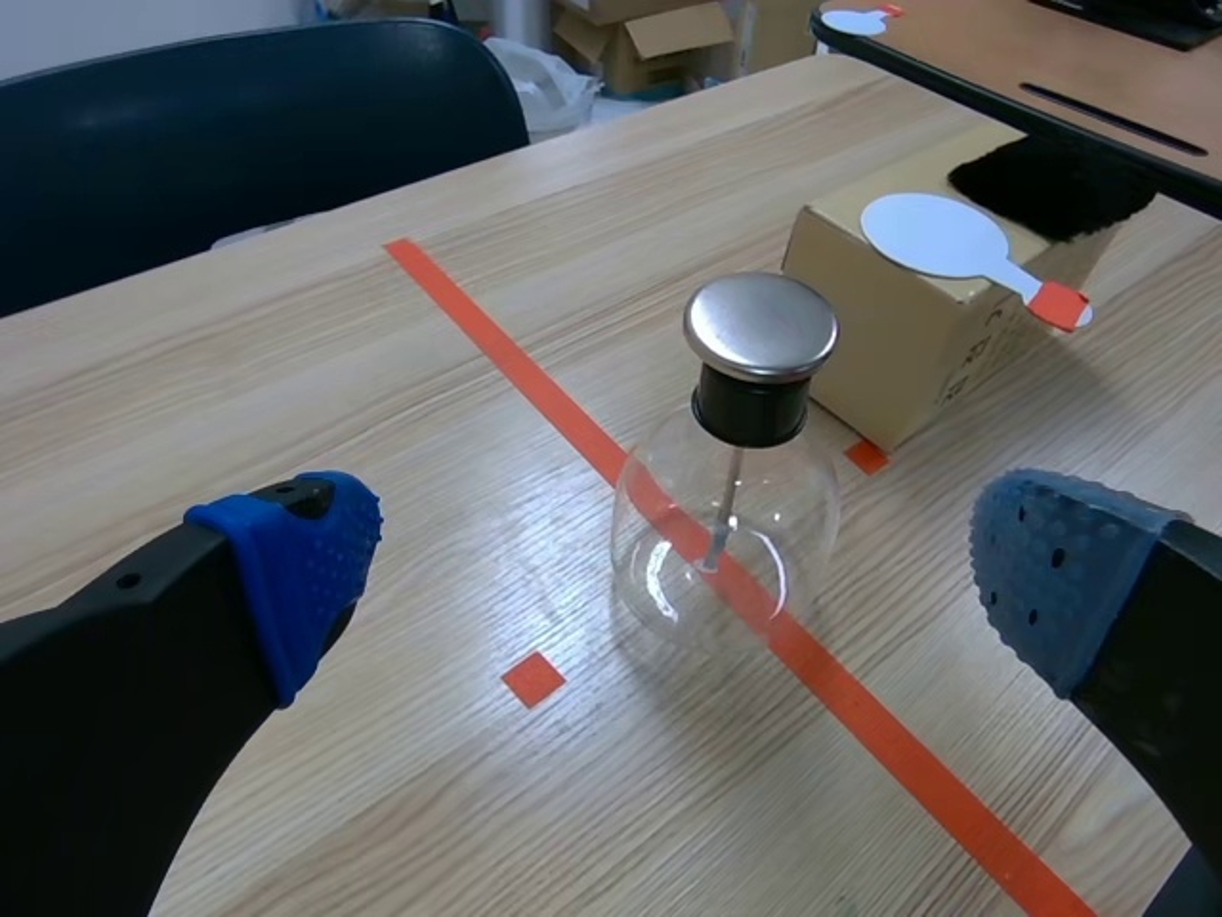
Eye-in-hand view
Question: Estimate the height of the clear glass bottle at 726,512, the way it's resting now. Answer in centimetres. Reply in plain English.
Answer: It's 15.2 cm tall.

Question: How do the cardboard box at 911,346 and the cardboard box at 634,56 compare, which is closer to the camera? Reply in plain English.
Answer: Going with the cardboard box at 911,346.

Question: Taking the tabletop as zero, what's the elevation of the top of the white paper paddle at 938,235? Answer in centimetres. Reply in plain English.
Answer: It reaches 10.1 cm.

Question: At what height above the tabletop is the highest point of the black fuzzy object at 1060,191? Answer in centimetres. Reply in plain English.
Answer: Its top is 10.8 cm up.

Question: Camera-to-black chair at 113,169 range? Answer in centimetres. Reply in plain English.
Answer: The camera is 49.5 cm from the black chair at 113,169.

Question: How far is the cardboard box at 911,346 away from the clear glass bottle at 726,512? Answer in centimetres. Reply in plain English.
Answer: That's roughly 15.4 cm.

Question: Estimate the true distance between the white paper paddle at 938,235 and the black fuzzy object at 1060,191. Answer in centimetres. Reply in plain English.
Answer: My estimate is 8.4 cm.

